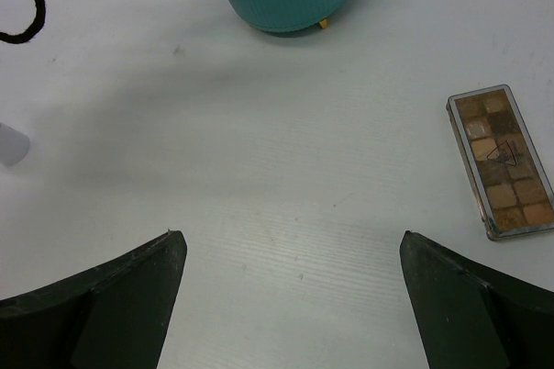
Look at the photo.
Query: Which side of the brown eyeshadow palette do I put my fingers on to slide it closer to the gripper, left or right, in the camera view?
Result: Right.
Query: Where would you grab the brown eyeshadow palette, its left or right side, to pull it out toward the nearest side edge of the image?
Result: Right.
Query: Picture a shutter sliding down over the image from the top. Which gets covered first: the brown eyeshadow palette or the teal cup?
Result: The teal cup.
